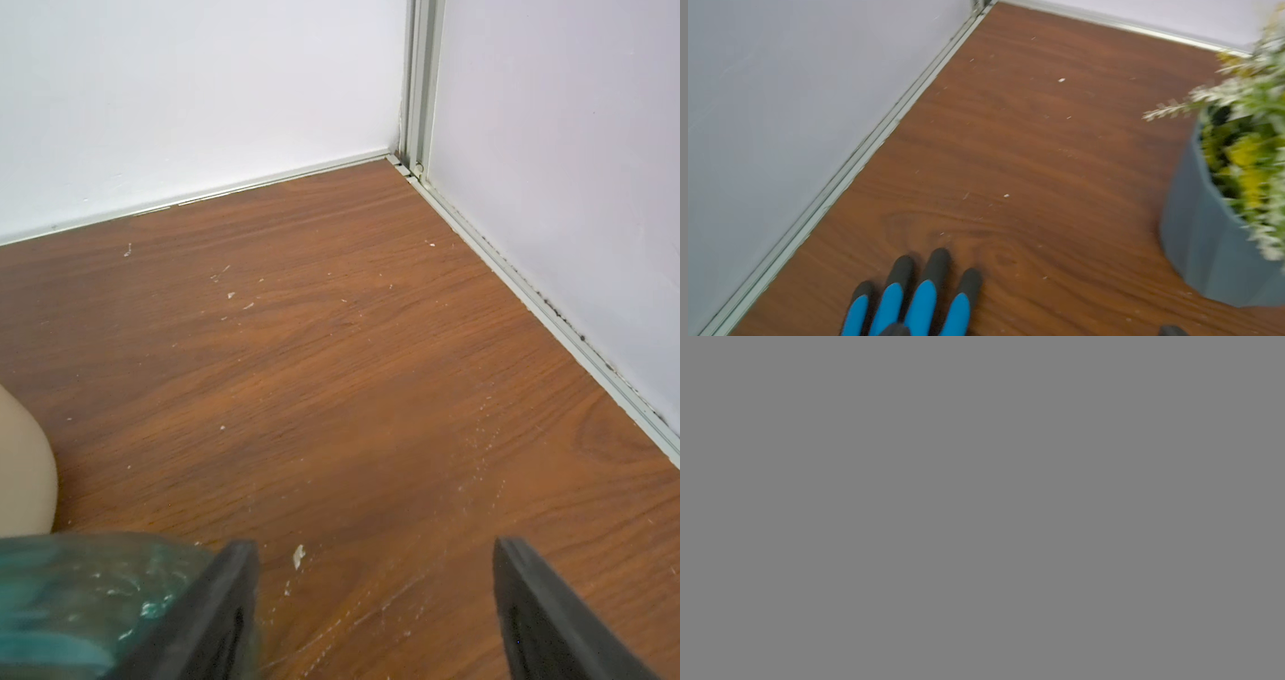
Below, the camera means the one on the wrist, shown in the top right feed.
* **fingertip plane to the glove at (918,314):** 9.7 cm.
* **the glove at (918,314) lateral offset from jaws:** Left by 8.4 cm.
